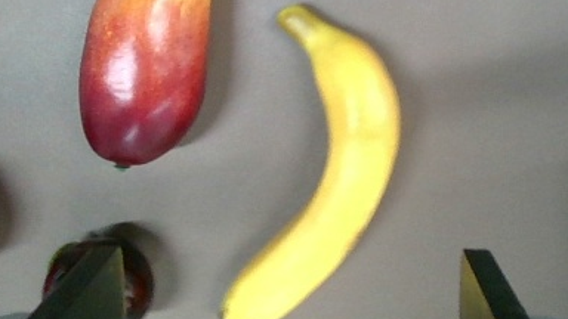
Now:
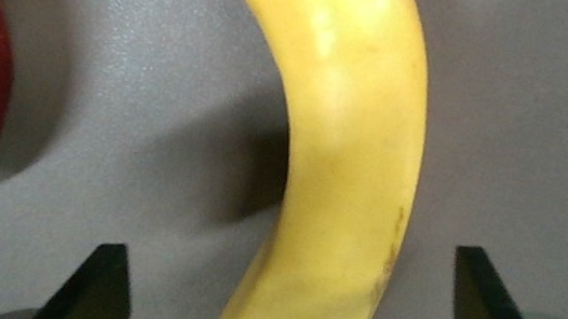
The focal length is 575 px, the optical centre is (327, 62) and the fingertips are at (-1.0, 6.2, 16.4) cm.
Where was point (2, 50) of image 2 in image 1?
[202, 92]
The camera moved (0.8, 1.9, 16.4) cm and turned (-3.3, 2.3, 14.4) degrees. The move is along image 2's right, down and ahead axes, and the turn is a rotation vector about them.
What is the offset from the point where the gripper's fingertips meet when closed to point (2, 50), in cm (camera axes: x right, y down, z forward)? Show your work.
In image 1: (202, 92)
Lens distortion: small
Without the rotation = (202, 92) rotated by (3.3, -2.3, -14.4) degrees = (186, 93)
Shift in x = 186 - 2 = 184 px
Pixels from centre = 186 - 327 = -141 px
Depth = (focal length * move right - pixels from centre * move ahead) / shift = (575 * 0.8 - (-141) * 16.4) / 184 = (460 - (-2312.4)) / 184 = 2772.4 / 184 = 15.1 cm
Right of the camera = (x - centre x) * depth / focal length = (2 - 327) * 15.1 / 575 = -8.5 cm
Down from the camera = (y - centre y) * depth / focal length = (50 - 62) * 15.1 / 575 = -0.3 cm
From the fingertips = (right, down, depth) - fingertips = (-8.5, -0.3, 15.1) - (-1.0, 6.2, 16.4) = (-7.5, -6.5, -1.3) cm
Between the fingers? no
